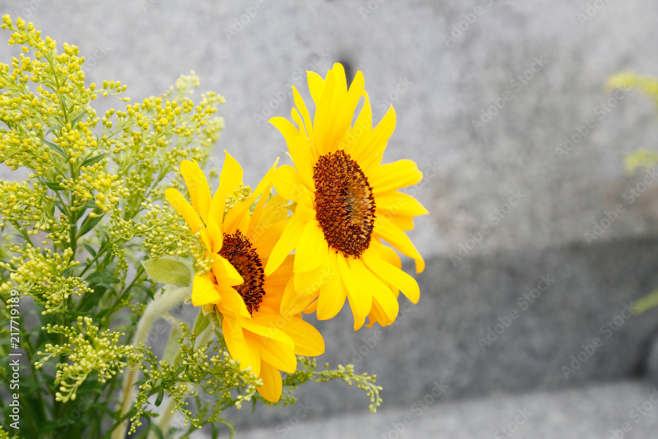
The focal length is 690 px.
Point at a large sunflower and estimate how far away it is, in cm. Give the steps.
Location: (344, 207)
Opposite edges: (334, 65), (356, 328)
Size in the image = sqrt((356 - 334)^2 + (328 - 65)^2) = 264 px
Real size ≈ 12.1 cm
Distance from the camera = focal length * real size / size in the image = 690 * 12.1 / 264 = 31.6 cm
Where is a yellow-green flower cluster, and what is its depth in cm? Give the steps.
Location: (86, 355)
Opposite edges: (36, 366), (132, 346)
Size in the image = sqrt((132 - 36)^2 + (366 - 346)^2) = 98 px
Real size ≈ 4.0 cm
Distance from the camera = focal length * real size / size in the image = 690 * 4.0 / 98 = 28.2 cm
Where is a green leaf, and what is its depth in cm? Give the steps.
Location: (168, 271)
Opposite edges: (141, 263), (191, 278)
Size in the image = sqrt((191 - 141)^2 + (278 - 263)^2) = 52 px
Real size ≈ 2.2 cm
Distance from the camera = focal length * real size / size in the image = 690 * 2.2 / 52 = 29.2 cm
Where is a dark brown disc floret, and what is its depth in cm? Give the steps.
Location: (343, 203)
Opposite edges: (333, 153), (355, 256)
Size in the image = sqrt((355 - 333)^2 + (256 - 153)^2) = 105 px
Real size ≈ 5.0 cm
Distance from the camera = focal length * real size / size in the image = 690 * 5.0 / 105 = 32.9 cm
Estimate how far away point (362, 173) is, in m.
0.339
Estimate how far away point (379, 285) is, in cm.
31.3
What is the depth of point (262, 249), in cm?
30.9
